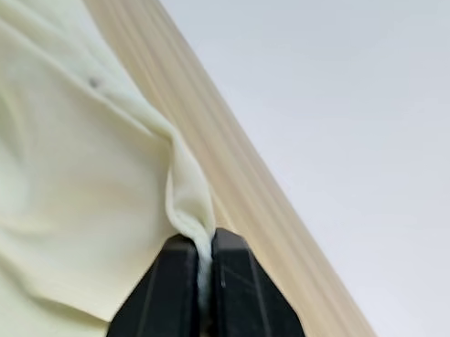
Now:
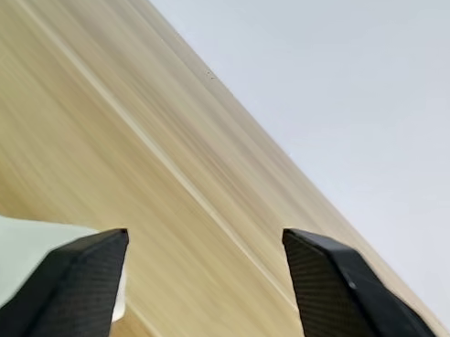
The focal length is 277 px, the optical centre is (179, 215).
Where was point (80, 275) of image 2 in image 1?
on the gripper
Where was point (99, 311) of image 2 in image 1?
on the gripper
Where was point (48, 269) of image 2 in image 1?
on the gripper
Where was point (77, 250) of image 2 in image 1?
on the gripper
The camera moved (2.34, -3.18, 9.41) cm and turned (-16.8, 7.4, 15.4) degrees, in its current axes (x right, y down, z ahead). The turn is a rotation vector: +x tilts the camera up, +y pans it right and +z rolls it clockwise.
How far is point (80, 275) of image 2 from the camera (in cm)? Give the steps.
Same point in image 1: it moves with the camera, so can't triangulate
Depth ≈ 6.7 cm
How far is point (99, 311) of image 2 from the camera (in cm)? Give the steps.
Same point in image 1: it moves with the camera, so can't triangulate
Depth ≈ 7.9 cm
